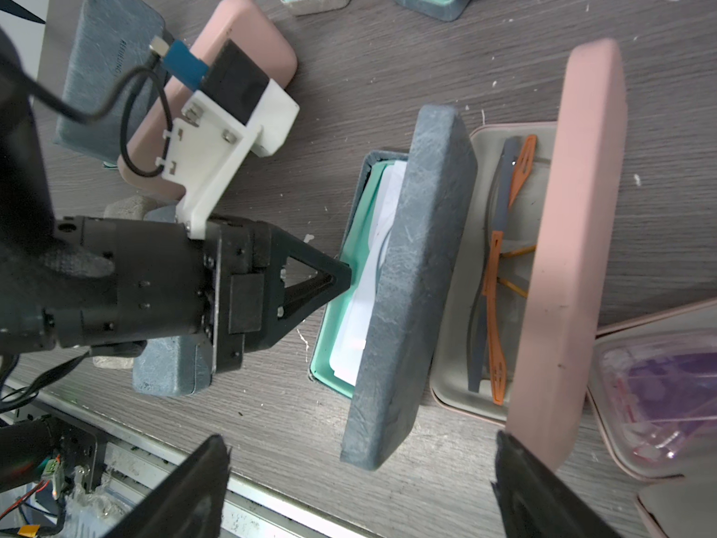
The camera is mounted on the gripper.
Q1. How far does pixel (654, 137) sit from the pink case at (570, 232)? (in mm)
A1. 112

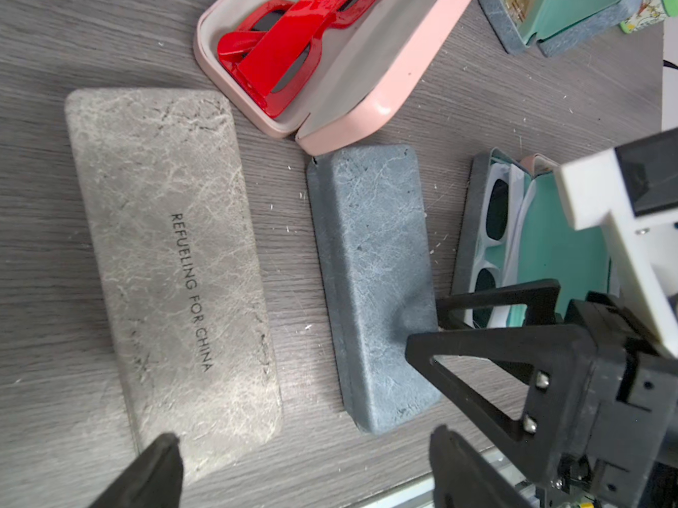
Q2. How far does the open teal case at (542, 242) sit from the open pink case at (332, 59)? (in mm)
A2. 224

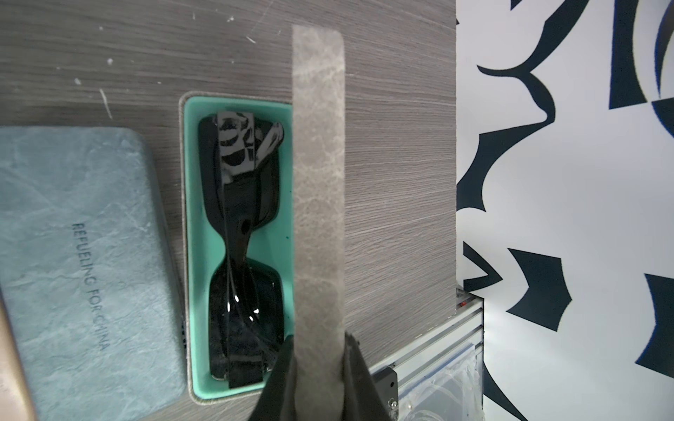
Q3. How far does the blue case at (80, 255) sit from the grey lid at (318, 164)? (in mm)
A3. 138

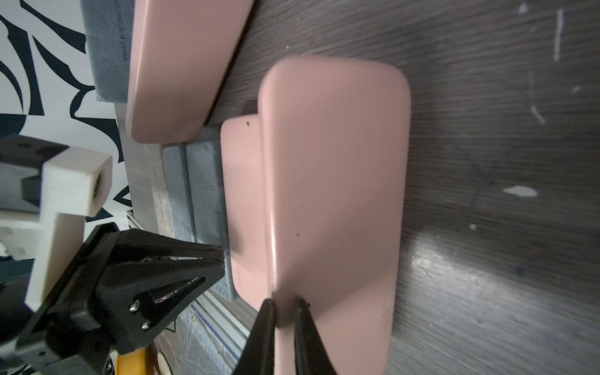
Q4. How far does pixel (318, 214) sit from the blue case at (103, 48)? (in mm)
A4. 319

